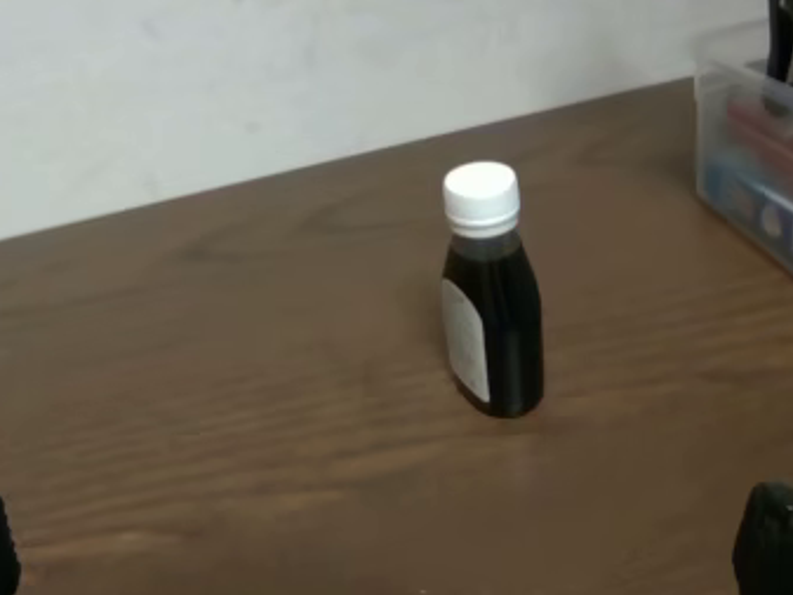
Does the bottle at 488,290 fit in 2 centimetres of space side to side?
Answer:
no
Give me the range from the camera to the bottle at 488,290. Report lengths in cm. No need to be exact. Spell it out.
Answer:
thirty-one centimetres
